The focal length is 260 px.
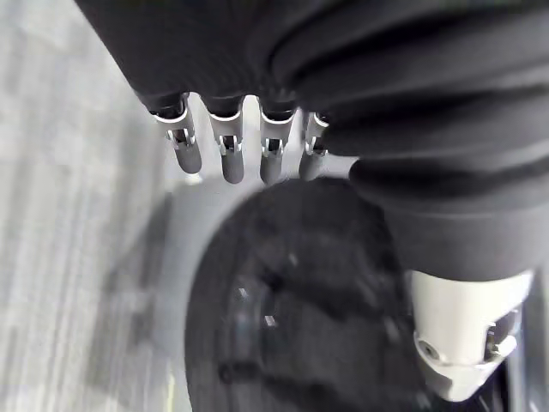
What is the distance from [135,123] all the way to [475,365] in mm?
728

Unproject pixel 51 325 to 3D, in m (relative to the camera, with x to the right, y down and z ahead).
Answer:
(-0.432, 0.209, 0.484)

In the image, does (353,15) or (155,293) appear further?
(155,293)

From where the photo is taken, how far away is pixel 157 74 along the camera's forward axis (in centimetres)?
7.7

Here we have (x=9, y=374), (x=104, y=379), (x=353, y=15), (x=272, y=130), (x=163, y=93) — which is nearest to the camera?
(x=353, y=15)

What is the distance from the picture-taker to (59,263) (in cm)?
50.1

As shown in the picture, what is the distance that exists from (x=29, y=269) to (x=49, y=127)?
0.898ft

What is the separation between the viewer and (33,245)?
0.477 m

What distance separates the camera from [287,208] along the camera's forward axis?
35.9cm

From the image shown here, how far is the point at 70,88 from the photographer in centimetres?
53.6

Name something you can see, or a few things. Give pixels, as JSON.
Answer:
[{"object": "dark door", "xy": [292, 318]}]

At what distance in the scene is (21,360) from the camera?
1.473 ft

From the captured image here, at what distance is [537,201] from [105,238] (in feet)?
2.190

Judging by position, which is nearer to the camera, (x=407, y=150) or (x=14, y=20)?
(x=407, y=150)

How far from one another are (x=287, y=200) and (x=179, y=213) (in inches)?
16.70

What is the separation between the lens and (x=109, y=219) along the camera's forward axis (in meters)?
0.569

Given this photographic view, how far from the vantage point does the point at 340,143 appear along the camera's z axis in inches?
2.81

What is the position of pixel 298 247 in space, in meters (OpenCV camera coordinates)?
(0.022, 0.043, 0.336)
